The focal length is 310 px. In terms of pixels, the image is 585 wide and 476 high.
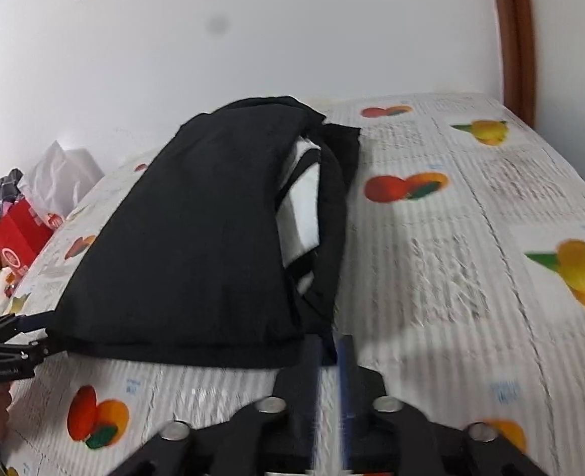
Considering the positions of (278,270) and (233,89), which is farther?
(233,89)

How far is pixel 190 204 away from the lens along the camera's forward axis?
24.0 centimetres

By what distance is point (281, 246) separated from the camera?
0.19 metres

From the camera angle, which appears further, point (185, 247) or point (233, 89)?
point (233, 89)

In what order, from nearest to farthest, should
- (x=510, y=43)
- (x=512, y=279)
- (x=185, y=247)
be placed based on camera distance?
(x=512, y=279), (x=185, y=247), (x=510, y=43)

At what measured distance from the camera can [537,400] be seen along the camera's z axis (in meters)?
0.11

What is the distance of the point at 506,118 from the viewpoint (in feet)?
1.17

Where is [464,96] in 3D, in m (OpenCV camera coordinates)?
(0.301, -0.267, 0.459)

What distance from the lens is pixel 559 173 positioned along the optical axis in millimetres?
233

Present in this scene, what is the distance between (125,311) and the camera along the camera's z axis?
200 millimetres

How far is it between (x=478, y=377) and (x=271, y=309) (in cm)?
12.2

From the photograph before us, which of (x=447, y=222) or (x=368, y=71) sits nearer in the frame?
(x=447, y=222)

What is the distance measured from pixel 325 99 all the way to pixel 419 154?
299 mm

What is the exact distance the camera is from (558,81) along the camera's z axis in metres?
0.33

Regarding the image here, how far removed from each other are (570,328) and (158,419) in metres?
0.27

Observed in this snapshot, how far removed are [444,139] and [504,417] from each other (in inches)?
12.67

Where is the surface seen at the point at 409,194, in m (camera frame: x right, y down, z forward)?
(0.106, -0.041, 0.269)

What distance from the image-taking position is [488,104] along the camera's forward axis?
409mm

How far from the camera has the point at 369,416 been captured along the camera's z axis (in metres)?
0.07

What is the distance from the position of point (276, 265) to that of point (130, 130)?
69.5 centimetres

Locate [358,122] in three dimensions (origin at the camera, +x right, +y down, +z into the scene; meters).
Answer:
(0.096, -0.175, 0.440)

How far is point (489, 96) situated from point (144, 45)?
0.71 metres

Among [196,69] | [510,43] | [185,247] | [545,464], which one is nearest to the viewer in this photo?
[545,464]
